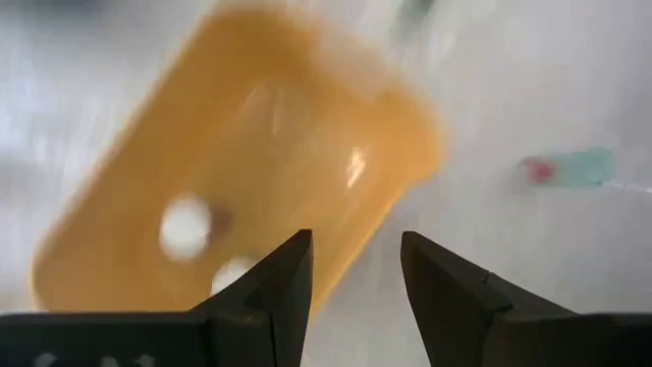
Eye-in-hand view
Query: Gripper-to-orange tub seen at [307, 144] alignment offset, please. Use millimeters. Reply in plain English.
Result: 27 millimetres to the left and 1 millimetre up, then it's aligned.
Query: By how much should the gripper move forward to bring its tips level with the orange tub? Use millimeters. Tell me briefly.
Result: About 145 millimetres, forward only.
